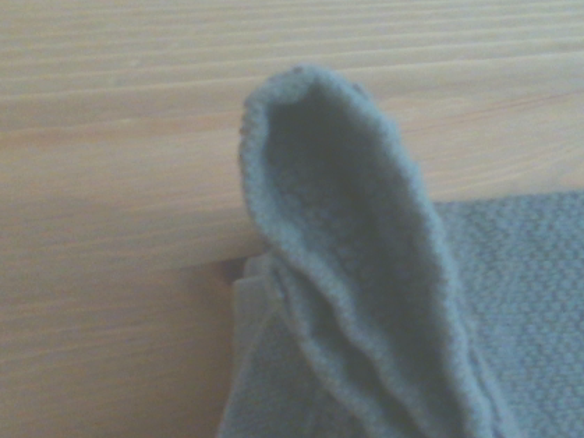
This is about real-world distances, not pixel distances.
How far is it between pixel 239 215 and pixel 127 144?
4.5cm

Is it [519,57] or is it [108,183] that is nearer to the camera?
[108,183]

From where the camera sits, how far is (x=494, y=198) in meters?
0.328

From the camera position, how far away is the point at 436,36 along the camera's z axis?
34.0cm

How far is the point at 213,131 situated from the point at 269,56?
0.126 feet

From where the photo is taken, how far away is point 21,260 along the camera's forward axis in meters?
0.268

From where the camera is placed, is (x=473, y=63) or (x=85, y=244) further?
(x=473, y=63)

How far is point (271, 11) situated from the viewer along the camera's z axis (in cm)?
31.8

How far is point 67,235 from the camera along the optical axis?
27.4cm

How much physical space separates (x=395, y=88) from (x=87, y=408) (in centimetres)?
16.3

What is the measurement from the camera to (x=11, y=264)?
10.50 inches

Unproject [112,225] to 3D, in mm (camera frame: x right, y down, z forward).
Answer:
(-59, 2, 279)

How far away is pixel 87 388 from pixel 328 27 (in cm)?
16.0

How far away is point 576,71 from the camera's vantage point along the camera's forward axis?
0.358 metres

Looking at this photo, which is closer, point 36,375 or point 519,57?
point 36,375

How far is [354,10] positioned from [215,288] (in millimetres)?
125

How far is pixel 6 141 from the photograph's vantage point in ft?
0.903

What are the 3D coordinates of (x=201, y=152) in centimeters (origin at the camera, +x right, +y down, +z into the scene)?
(-3.2, -2.3, 29.5)

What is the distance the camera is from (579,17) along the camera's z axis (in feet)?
1.200

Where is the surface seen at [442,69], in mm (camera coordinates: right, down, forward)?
(60, -60, 336)

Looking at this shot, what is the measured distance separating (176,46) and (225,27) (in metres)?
0.021
